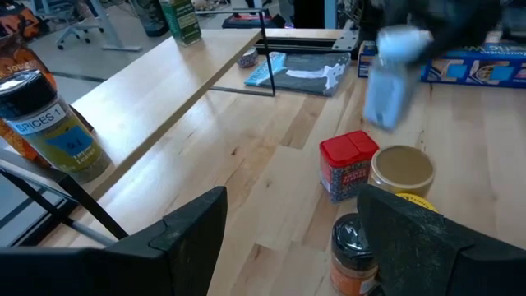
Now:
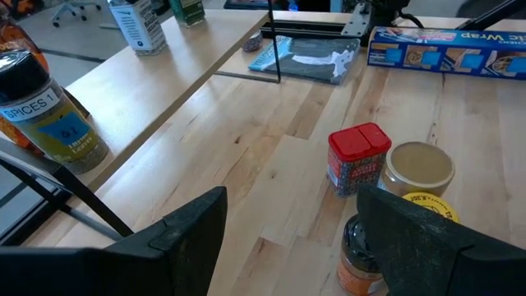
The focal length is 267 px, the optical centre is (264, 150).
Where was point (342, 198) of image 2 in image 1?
[335, 204]
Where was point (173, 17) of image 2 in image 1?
[171, 37]
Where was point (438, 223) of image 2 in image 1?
on the gripper
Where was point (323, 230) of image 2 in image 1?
[317, 235]
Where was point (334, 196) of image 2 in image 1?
[327, 202]
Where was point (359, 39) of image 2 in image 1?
[350, 52]
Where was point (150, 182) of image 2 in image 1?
[150, 193]
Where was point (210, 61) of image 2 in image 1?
[206, 77]
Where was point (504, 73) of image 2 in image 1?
[487, 81]
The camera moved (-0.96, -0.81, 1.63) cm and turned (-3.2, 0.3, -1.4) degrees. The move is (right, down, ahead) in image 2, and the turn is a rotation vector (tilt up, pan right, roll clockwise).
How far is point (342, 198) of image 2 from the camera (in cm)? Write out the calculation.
In image 1: (335, 204)
Lens distortion: small
Corrected for the turn = (335, 204) rotated by (3.2, -0.3, 1.4) degrees = (332, 190)
Disparity in x = 332 - 342 = -10 px
Pixels from centre = 332 - 264 = 68 px
Depth = (focal length * move right - pixels from centre * move ahead) / disparity = (267 * (-0.96) - 68 * 1.63) / (-10) = (-256.32 - 110.84) / (-10) = -367.16 / (-10) = 36.7 cm
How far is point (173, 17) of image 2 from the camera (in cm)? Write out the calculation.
In image 1: (171, 37)
Lens distortion: small
Corrected for the turn = (171, 37) rotated by (3.2, -0.3, 1.4) degrees = (170, 16)
Disparity in x = 170 - 173 = -3 px, too small to triangulate
Depth by eye ~ 50.9 cm
